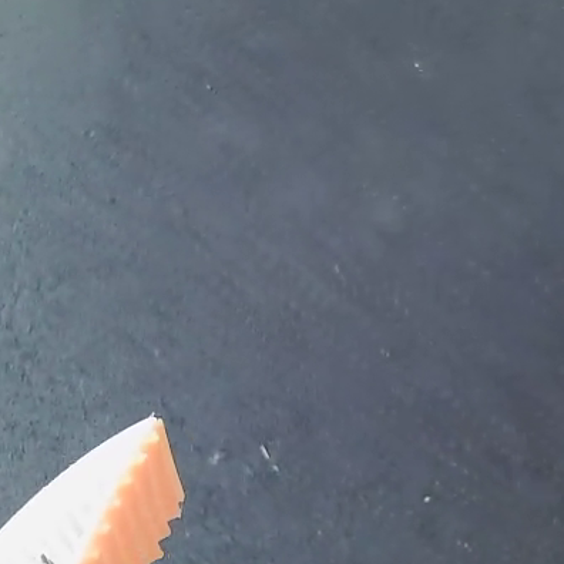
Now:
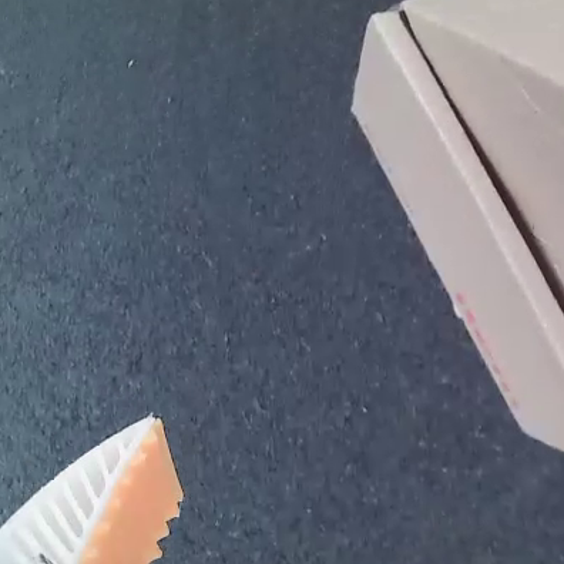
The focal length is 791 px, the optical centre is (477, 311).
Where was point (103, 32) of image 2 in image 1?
[395, 462]
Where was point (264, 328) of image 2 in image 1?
out of view
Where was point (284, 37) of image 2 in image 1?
out of view
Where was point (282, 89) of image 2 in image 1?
out of view
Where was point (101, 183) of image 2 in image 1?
out of view
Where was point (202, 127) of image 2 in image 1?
out of view
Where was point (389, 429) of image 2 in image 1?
out of view
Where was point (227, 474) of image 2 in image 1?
out of view
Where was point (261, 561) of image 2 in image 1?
out of view
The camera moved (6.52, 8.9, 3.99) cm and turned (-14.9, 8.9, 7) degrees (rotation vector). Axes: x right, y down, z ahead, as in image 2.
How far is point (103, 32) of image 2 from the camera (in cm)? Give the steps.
Match in image 1: (395, 462)
Lens distortion: too large to triangulate
Depth by eye: about 23.8 cm
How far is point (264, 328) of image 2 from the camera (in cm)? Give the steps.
Match in image 1: out of view, so can't triangulate
Depth by eye: about 24.9 cm
